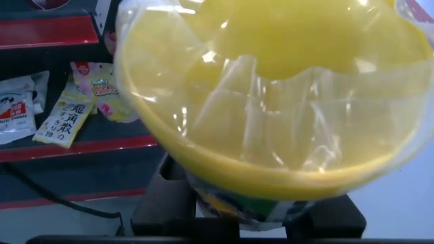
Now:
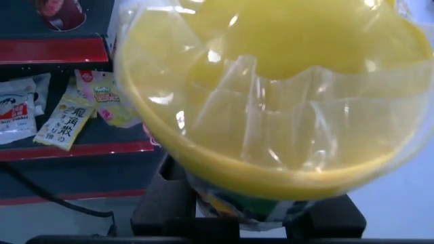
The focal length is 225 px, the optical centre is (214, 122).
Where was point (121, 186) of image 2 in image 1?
[126, 185]
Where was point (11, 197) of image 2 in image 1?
[16, 200]
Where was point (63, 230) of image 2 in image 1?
[70, 232]
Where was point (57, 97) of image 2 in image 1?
[56, 95]
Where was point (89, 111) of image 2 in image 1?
[88, 107]
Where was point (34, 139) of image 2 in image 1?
[34, 138]
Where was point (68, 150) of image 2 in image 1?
[68, 147]
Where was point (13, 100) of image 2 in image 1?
[12, 99]
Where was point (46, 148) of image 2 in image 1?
[46, 147]
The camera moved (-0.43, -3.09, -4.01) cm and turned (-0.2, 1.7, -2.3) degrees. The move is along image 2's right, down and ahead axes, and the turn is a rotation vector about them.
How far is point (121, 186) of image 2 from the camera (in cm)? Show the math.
Match in image 1: (126, 185)
Lens distortion: small
Corrected for the turn = (126, 185) rotated by (0.2, -1.7, 2.3) degrees = (116, 181)
Shift in x = 116 - 121 = -5 px, too small to triangulate
Estimated depth ≈ 104.8 cm
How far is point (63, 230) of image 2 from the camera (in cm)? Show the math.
Match in image 1: (70, 232)
Lens distortion: small
Corrected for the turn = (70, 232) rotated by (0.2, -1.7, 2.3) degrees = (56, 227)
Shift in x = 56 - 63 = -7 px, too small to triangulate
Estimated depth ≈ 102.1 cm
